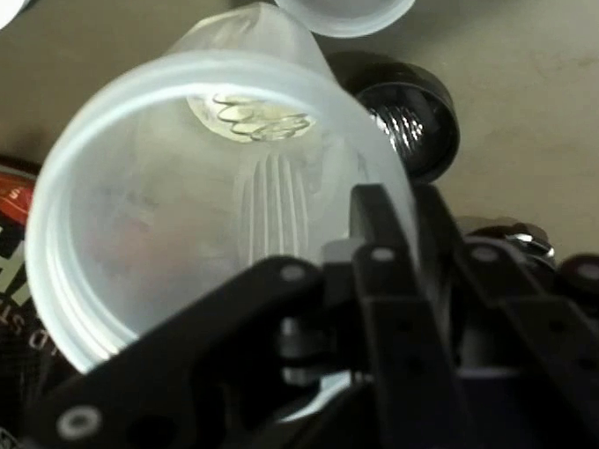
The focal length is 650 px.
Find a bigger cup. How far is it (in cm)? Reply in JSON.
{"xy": [152, 232], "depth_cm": 21.1}
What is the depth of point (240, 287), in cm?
11.6
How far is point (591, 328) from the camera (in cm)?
9.7
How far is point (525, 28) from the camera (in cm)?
47.1
